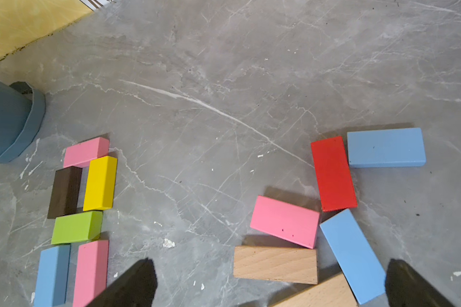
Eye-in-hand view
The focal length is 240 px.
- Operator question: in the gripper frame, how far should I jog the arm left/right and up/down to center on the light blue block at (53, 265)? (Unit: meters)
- left: 0.252m, then down: 0.171m
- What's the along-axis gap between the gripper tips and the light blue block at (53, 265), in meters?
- 0.128m
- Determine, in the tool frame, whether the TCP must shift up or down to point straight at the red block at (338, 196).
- down
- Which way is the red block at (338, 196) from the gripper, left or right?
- right
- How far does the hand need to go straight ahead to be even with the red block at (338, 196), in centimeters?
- 10.6cm
